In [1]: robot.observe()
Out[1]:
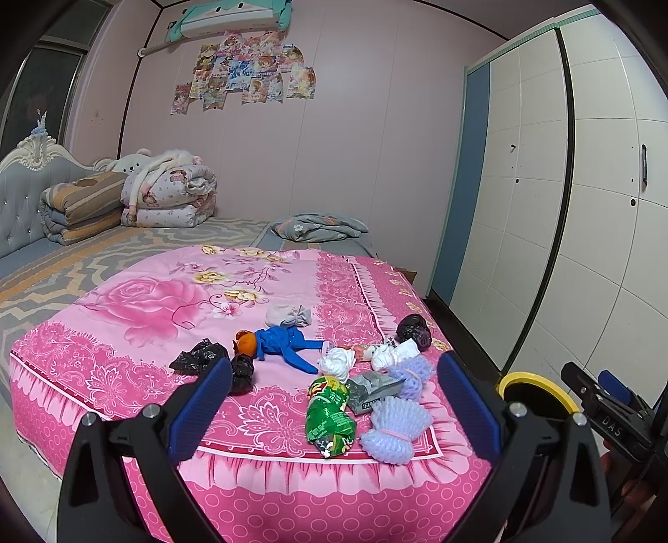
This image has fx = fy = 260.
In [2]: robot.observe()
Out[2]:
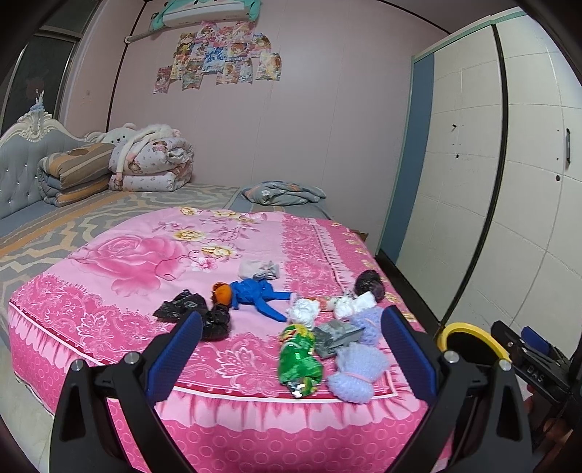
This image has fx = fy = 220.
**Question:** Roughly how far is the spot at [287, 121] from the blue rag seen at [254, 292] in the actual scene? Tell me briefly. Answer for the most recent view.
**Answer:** The distance is about 1.68 m.

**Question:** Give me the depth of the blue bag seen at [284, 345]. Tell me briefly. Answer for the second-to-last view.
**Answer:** Close to 0.41 m.

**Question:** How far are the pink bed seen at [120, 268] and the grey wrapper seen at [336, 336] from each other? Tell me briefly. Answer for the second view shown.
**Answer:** About 0.46 m, straight-line.

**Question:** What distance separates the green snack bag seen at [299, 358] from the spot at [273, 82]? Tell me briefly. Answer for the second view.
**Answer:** They're about 1.98 m apart.

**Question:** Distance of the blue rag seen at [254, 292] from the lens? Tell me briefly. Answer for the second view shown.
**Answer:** Approximately 0.41 m.

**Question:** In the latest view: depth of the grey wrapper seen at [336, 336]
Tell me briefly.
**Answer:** The depth is 0.29 m.

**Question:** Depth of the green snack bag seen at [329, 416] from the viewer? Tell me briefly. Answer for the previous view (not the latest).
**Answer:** Depth: 0.24 m.

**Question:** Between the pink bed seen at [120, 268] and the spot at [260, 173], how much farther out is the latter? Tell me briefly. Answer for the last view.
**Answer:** Roughly 1.44 m.

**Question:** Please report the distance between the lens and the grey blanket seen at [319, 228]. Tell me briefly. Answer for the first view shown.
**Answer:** Depth: 1.42 m.

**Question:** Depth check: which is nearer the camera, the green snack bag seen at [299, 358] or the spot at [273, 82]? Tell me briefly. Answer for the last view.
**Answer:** The green snack bag seen at [299, 358] is closer to the camera.

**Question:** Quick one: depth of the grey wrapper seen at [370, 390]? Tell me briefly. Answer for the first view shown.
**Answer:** The grey wrapper seen at [370, 390] sits about 0.29 m away.

